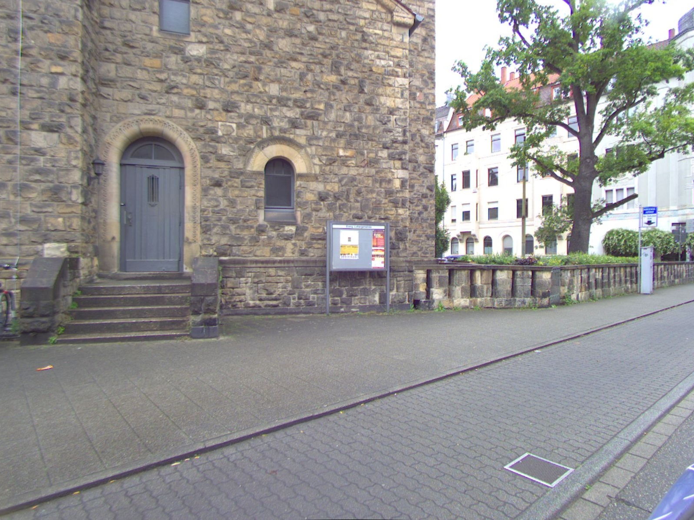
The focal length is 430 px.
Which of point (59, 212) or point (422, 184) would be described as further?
point (422, 184)

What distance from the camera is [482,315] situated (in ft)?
30.8

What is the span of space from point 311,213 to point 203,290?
345 centimetres

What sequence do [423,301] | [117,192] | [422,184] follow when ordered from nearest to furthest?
1. [117,192]
2. [423,301]
3. [422,184]

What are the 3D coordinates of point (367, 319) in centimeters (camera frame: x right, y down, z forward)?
(43, 117, 878)

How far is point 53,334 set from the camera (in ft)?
20.6

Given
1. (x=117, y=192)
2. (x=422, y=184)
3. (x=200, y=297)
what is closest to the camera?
(x=200, y=297)

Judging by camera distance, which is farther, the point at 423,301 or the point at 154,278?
the point at 423,301

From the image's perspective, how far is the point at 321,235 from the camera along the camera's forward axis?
9683 millimetres

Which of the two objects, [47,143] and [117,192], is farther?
[117,192]

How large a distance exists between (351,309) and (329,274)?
0.93 meters

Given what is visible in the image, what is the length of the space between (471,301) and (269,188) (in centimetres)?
580

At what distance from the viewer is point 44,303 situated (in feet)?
20.5

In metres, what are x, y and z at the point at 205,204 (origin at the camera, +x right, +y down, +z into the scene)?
(-2.94, -1.10, 8.99)

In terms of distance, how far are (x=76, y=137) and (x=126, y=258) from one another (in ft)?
8.03

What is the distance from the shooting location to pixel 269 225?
30.7 feet

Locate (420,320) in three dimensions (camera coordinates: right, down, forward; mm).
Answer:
(1501, 1185, 8664)

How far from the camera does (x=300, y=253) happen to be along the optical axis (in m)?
9.55

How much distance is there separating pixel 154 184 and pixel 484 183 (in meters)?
43.7

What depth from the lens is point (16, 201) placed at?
7.23 metres

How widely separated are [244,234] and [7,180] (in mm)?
4034

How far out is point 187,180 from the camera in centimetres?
894

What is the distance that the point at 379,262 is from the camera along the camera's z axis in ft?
31.9
